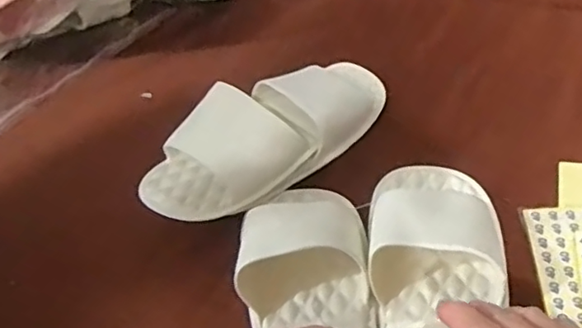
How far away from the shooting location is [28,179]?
24.60 inches

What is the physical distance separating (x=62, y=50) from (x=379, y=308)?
54.8 centimetres

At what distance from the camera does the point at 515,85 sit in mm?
583

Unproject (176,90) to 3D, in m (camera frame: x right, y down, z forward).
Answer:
(-0.123, -0.080, 0.681)

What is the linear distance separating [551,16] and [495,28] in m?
0.076

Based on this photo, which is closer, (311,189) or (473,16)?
(311,189)

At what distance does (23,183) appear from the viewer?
62.2cm

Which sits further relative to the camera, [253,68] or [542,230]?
[253,68]

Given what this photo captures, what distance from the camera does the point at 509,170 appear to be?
50.4cm

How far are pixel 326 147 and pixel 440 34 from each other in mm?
234

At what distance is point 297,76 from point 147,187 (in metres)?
0.182

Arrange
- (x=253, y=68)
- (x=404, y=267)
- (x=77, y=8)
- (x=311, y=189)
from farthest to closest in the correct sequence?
(x=77, y=8), (x=253, y=68), (x=311, y=189), (x=404, y=267)

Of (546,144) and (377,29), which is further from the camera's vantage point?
(377,29)

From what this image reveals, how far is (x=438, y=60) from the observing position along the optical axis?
63.0cm

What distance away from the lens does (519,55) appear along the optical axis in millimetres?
619

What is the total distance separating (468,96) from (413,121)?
0.223 feet

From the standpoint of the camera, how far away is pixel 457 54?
632mm

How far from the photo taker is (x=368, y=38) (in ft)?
2.237

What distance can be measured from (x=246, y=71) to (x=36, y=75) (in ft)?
0.848

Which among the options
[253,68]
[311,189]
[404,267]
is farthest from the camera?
[253,68]

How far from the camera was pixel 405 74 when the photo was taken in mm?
618

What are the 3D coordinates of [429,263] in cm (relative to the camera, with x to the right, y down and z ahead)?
(10.9, 7.7, 43.7)

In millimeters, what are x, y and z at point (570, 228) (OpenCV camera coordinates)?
(227, 52, 446)
